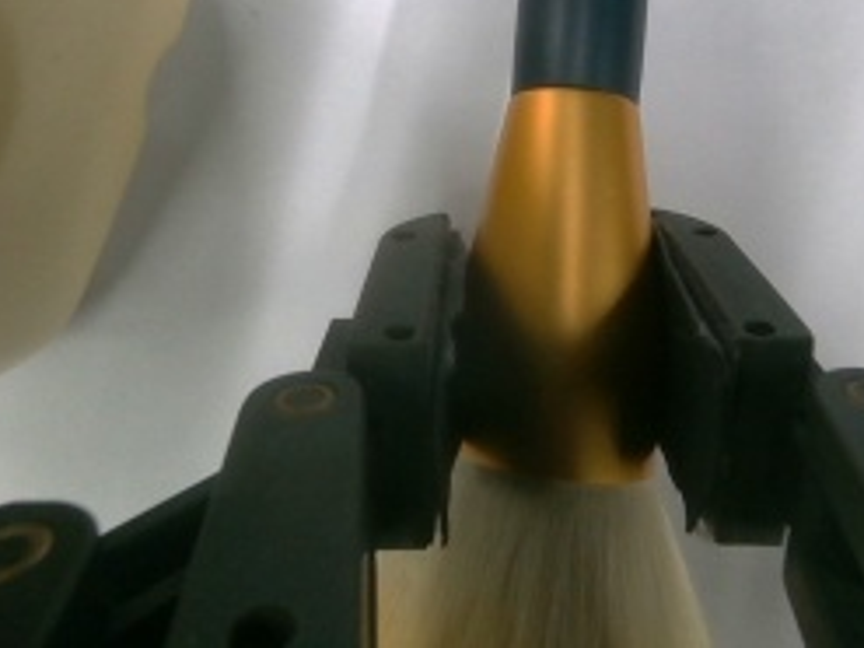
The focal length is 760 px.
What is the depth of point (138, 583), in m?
0.061
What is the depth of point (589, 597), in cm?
7.1
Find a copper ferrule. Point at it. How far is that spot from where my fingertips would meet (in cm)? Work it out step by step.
Where the fingertips would meet: at (541, 277), depth ≈ 11.4 cm
Copper ferrule: at (554, 380), depth ≈ 8.1 cm
Ahead = object depth − fingertip depth = 8.1 − 11.4 = -3.3 cm
Right of the fingertips ≈ -0.1 cm
Down from the fingertips ≈ 0.9 cm
Distance = √(ahead² + right² + down²) = √((-3.3)² + (-0.1)² + 0.9²) = 3.4 cm
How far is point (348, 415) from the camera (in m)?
0.066
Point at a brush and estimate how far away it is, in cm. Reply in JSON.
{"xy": [554, 572], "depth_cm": 7.3}
